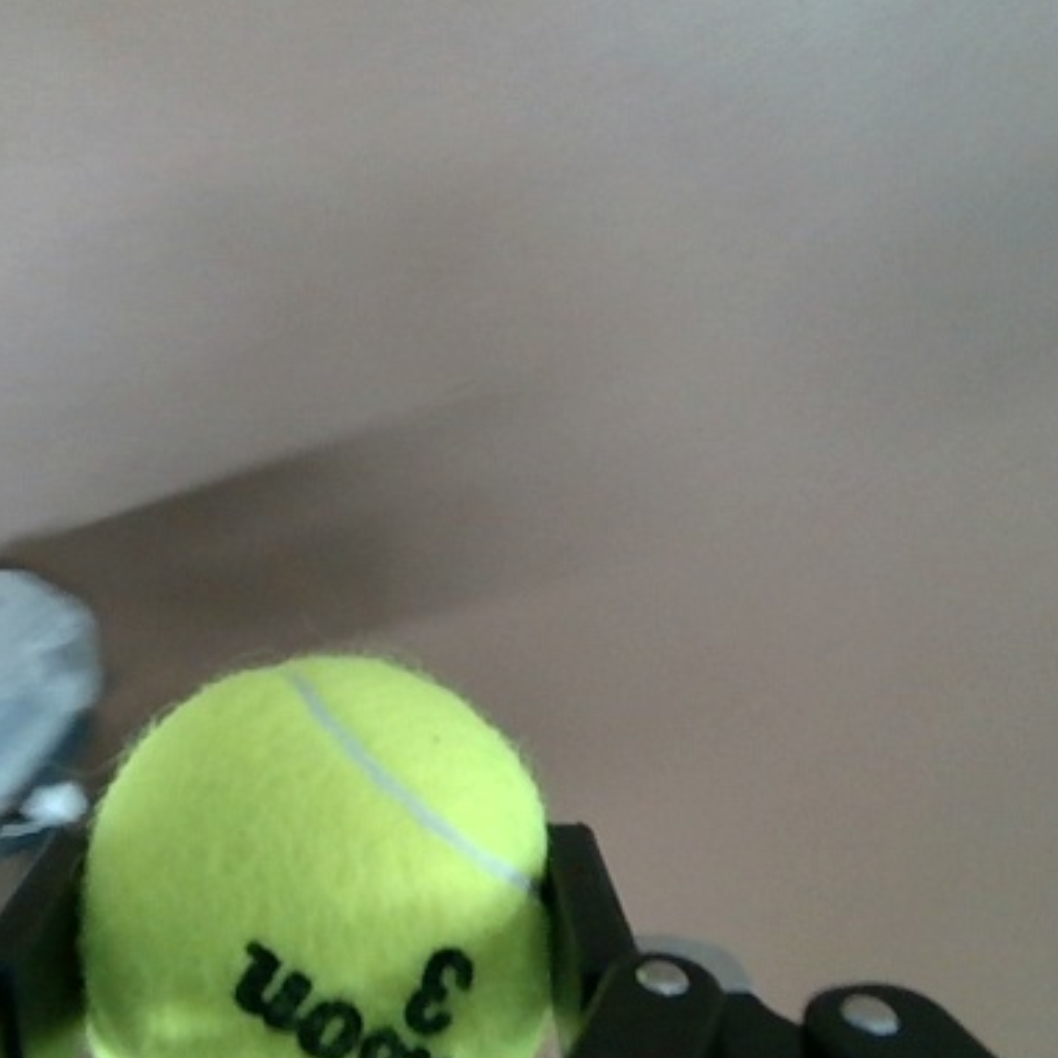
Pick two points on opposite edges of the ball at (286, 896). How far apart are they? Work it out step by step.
Actual size ≈ 5.8 cm
Edges: (79, 896), (551, 896)
Size in the image = 551 - 79 = 472 px
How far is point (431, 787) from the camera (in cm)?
13.0
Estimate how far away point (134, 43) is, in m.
0.359
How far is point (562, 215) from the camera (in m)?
0.362
